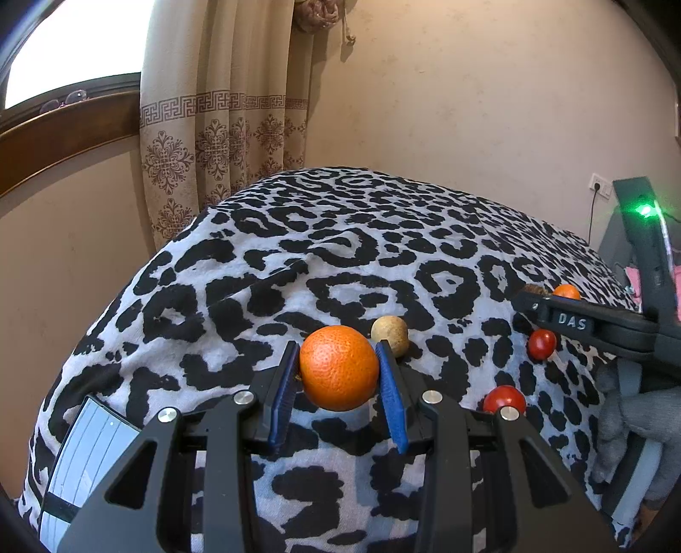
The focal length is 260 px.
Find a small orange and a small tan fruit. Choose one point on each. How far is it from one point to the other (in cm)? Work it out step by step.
Small orange: pixel (339, 361), depth ≈ 10.0 cm
Small tan fruit: pixel (391, 329), depth ≈ 16.2 cm
Offset across the image ≈ 3.3 cm
Depth offset = 16.2 - 10.0 = 6.2 cm
Straight-line distance = √(offset across the image² + depth offset²) = √(3.3² + 6.2²) = 7.0 cm
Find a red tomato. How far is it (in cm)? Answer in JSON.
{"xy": [502, 396], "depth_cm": 12.5}
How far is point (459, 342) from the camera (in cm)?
18.3
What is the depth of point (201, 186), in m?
0.537
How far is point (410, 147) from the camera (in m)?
1.028
